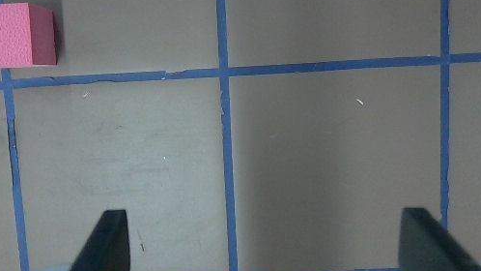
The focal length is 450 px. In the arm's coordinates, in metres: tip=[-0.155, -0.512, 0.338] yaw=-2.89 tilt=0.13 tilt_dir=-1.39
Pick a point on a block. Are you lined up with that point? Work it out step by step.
Block: at (12, 34)
Spot straight below the gripper: (246, 118)
Offset right in the image ≈ -0.224 m
Offset up in the image ≈ 0.090 m
Image right, in the arm's axes = (cos(yaw), sin(yaw)) = (cos(-2.89), sin(-2.89)) = (-0.969, -0.249)
Image up, in the arm's axes = (-sin(yaw), cos(yaw)) = (0.249, -0.969)
Move = offset right × image right + offset up × image up = -0.224 × (-0.969, -0.249) + 0.090 × (0.249, -0.969) = (0.239, -0.031) m
Goal = tip + move = (-0.155, -0.512) + (0.239, -0.031) = (0.084, -0.543) m
Length of the move = √(0.239² + (-0.031)²) = 0.241 m
Lined up (within 0.02 m)? 0.241 ≥ 0.02, so no
